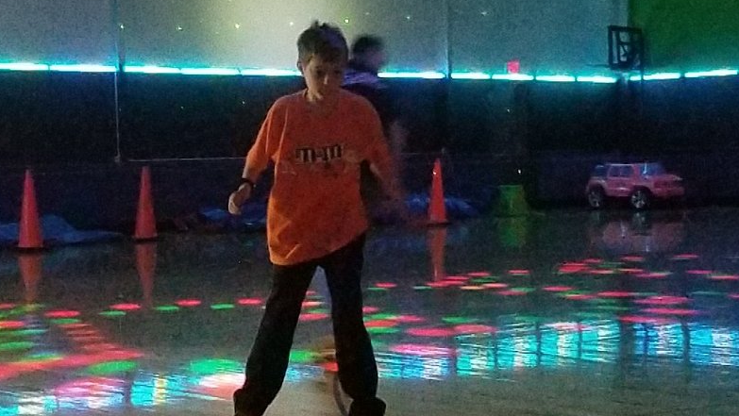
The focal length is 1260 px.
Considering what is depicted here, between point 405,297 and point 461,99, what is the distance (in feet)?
37.6

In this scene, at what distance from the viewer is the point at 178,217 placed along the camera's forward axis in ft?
50.8

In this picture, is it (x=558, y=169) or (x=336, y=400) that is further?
(x=558, y=169)

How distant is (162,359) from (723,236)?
8.84 m

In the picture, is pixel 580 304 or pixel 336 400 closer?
pixel 336 400

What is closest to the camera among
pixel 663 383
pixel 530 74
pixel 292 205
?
pixel 292 205

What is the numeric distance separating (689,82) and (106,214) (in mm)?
10953

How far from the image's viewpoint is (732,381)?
4896mm

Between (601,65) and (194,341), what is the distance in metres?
16.4

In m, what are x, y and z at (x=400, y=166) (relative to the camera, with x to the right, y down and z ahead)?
(0.11, -0.15, 4.47)

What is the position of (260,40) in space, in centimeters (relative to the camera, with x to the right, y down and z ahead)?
(-143, -219, 1643)

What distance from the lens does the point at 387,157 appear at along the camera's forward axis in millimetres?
3907

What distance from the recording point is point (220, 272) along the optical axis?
10.3 meters

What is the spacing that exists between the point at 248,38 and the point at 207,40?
0.64 metres

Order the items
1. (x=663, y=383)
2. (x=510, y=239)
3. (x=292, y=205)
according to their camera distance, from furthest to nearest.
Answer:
(x=510, y=239)
(x=663, y=383)
(x=292, y=205)

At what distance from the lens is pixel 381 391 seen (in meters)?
4.89

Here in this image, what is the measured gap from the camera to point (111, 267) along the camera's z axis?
10931mm

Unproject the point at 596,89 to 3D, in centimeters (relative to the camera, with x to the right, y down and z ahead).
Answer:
(390, -205, 2187)

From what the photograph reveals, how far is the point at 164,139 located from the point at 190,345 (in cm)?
956

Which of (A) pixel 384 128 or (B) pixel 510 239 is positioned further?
(B) pixel 510 239

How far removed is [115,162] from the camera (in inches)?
588

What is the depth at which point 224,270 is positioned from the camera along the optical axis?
10.5 m

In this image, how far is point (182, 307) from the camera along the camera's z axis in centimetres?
792
